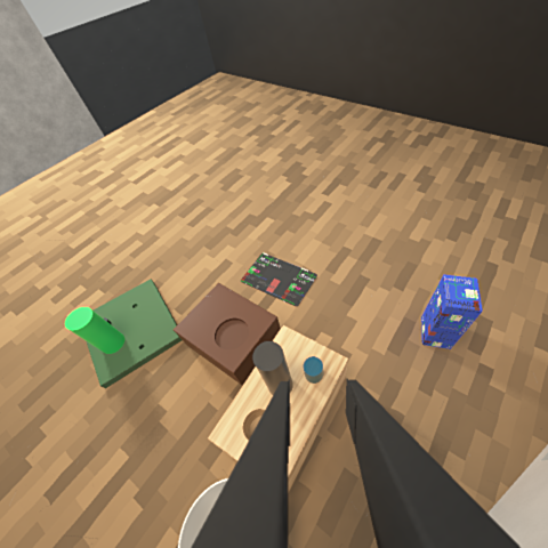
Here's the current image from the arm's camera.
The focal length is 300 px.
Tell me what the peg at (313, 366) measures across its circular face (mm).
16

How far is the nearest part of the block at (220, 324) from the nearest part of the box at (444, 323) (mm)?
152

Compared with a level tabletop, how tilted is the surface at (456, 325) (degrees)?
90

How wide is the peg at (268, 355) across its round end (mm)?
21

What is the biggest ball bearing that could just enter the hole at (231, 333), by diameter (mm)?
34

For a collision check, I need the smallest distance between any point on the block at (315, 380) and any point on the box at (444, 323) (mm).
90

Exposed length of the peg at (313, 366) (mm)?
20

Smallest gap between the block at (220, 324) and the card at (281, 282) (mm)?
31

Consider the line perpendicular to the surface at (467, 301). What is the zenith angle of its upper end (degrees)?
1

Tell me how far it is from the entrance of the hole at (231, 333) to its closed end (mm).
4

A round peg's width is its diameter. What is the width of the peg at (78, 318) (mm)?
25

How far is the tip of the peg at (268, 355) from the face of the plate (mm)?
68

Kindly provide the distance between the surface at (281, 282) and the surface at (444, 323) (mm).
192

